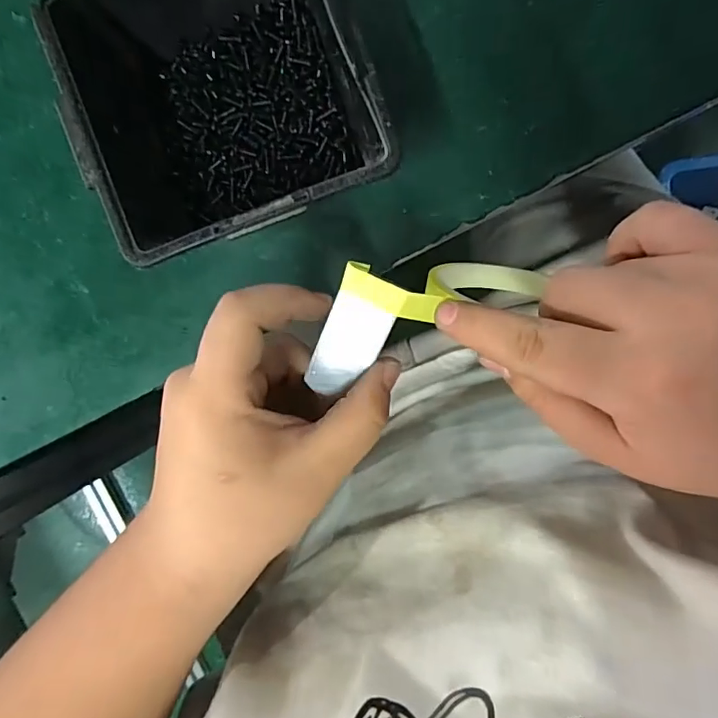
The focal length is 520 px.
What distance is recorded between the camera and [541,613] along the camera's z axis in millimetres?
206

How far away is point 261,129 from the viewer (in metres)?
0.249

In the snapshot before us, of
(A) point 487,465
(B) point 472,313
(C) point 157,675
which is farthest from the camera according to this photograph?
(A) point 487,465

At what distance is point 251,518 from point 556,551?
125 millimetres

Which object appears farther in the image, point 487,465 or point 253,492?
point 487,465

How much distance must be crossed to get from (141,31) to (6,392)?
201 mm

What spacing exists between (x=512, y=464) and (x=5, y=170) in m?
0.310

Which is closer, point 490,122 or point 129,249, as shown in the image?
point 129,249

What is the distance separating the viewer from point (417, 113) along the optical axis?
252 mm

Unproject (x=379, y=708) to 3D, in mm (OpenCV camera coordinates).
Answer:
(8, 129, 199)

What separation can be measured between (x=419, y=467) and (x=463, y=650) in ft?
0.320

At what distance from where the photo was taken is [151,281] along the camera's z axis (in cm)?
27.1

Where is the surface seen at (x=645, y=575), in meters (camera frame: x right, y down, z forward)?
(0.109, 0.082, 0.203)

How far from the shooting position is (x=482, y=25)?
24.9 cm

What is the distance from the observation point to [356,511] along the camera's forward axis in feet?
0.966

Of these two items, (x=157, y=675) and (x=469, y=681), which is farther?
(x=157, y=675)

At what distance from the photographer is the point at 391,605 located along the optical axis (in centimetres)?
24.4

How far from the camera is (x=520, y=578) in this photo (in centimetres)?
21.8

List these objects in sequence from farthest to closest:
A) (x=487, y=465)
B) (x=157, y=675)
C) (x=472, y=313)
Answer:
(x=487, y=465), (x=157, y=675), (x=472, y=313)

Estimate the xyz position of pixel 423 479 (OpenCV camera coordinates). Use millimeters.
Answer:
(35, 64, 282)

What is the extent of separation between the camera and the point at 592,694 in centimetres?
18.0

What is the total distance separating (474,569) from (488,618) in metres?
0.023

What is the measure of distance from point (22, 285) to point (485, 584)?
27.6 centimetres
